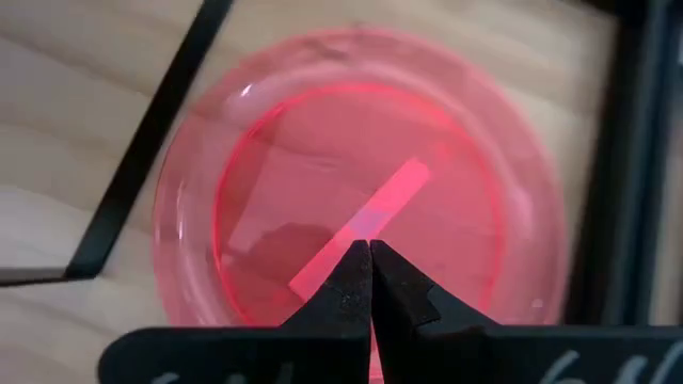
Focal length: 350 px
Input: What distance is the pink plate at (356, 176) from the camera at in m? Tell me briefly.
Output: The depth of the pink plate at (356, 176) is 0.152 m.
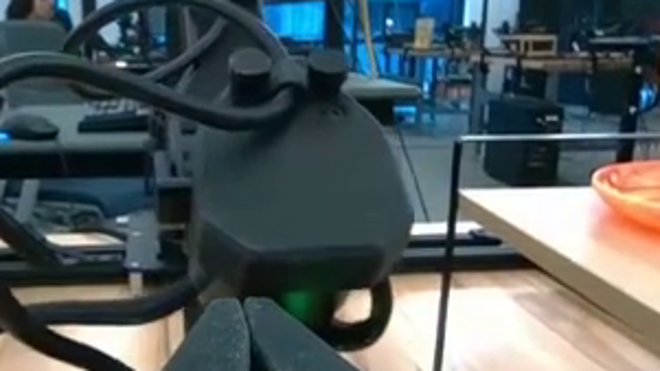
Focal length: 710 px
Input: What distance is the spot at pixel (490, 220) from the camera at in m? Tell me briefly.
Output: The depth of the spot at pixel (490, 220) is 0.438 m.
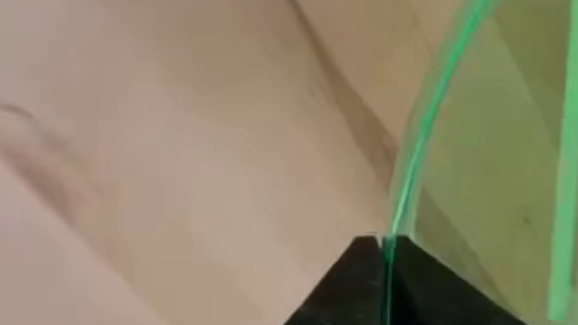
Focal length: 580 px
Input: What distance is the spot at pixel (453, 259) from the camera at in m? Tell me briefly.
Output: The depth of the spot at pixel (453, 259) is 0.191 m.
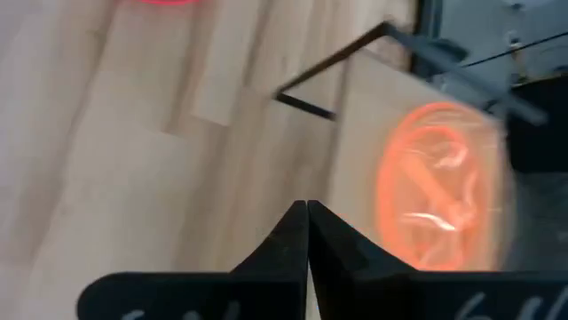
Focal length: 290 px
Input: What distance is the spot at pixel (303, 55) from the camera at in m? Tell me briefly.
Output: The depth of the spot at pixel (303, 55) is 0.372 m.
